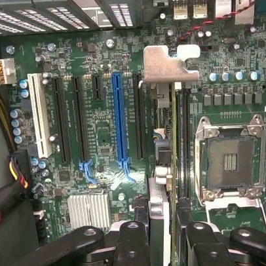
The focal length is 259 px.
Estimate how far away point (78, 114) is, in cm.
27.0
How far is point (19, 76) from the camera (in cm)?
26.2
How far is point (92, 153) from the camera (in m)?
0.280
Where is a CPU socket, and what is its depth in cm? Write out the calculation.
Position in the image: (227, 163)
Opposite edges: (230, 125), (230, 204)
Span in pixels = 204 - 125 = 79 px
Physical span: about 8.7 cm
Depth = focal length * physical span / span in pixels = 259 * 8.7 / 79 = 28.5 cm
